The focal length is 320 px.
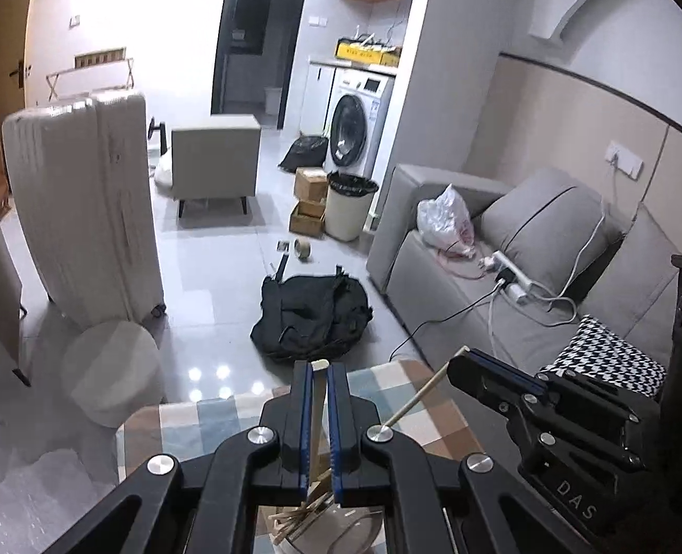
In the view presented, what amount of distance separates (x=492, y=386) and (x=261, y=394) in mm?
434

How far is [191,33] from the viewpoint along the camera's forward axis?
1688mm

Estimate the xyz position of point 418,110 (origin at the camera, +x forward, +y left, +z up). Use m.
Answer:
(1.410, -0.391, 0.823)

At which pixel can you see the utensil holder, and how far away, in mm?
(328, 537), 249 mm

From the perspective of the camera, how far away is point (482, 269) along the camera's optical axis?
95.6 cm

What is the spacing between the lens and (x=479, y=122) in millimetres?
1556

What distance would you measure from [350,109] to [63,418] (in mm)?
2015

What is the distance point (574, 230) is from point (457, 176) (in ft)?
1.621

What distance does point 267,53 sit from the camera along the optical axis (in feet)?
10.212

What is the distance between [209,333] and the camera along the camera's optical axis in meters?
0.991

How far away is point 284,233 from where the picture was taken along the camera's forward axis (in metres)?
1.569

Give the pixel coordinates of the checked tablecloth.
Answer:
[224,407]

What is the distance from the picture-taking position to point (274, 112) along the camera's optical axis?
3.491 meters

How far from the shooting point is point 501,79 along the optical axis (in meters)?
1.339

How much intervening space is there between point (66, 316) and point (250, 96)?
350.2cm

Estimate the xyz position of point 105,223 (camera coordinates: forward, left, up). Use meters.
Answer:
(0.615, 0.561, 0.138)

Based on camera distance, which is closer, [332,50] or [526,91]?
[526,91]

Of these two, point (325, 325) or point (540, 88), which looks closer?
point (325, 325)

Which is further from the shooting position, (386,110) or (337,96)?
(337,96)
